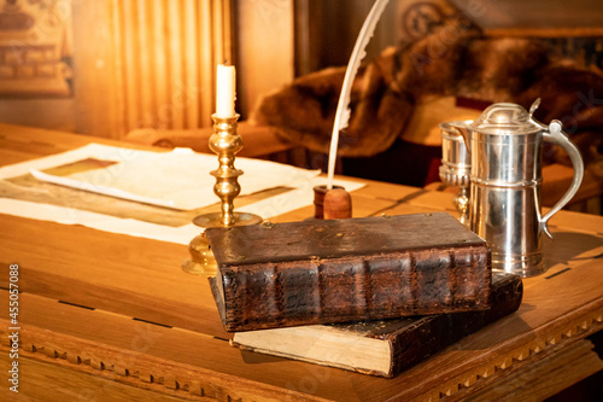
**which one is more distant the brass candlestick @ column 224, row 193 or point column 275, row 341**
Of the brass candlestick @ column 224, row 193 and point column 275, row 341, the one with the larger depth is the brass candlestick @ column 224, row 193.

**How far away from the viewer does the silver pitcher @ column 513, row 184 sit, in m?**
In this image, the depth of the silver pitcher @ column 513, row 184 is roughly 1.82 m.

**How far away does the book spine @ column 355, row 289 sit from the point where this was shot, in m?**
Judging by eye, the book spine @ column 355, row 289 is 1.58 m from the camera.

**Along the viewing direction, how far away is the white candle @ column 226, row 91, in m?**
The range from the camera to the white candle @ column 226, row 91 is 1.83 m.

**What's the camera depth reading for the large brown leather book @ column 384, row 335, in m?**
The depth of the large brown leather book @ column 384, row 335 is 1.54 m.

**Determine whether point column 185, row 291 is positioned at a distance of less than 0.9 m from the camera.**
No

